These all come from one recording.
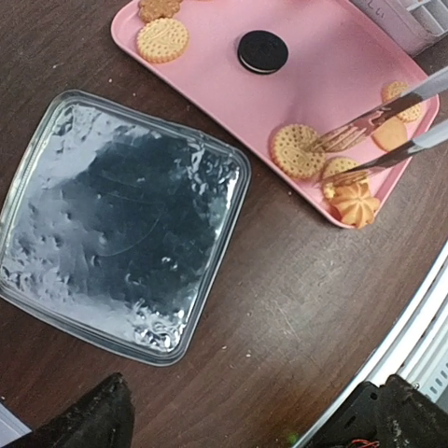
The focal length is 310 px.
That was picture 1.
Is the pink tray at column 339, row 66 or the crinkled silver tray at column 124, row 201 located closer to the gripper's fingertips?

the crinkled silver tray

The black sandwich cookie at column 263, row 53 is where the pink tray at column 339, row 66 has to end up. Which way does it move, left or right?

left

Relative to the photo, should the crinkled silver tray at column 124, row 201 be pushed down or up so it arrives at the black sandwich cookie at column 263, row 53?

up

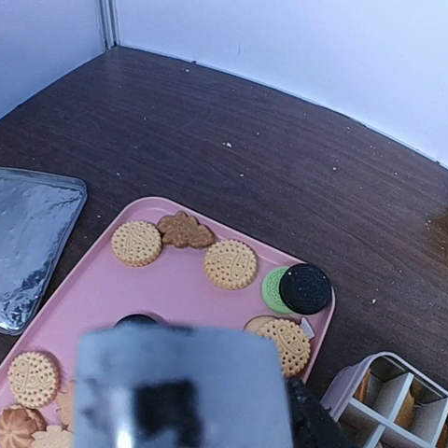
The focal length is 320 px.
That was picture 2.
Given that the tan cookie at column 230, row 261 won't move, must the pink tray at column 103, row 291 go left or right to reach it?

right

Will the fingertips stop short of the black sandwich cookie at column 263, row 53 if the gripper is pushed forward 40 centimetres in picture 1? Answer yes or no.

no

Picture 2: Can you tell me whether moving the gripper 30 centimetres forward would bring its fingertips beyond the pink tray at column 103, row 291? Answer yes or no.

yes

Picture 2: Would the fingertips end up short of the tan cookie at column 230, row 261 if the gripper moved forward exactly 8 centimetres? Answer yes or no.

yes

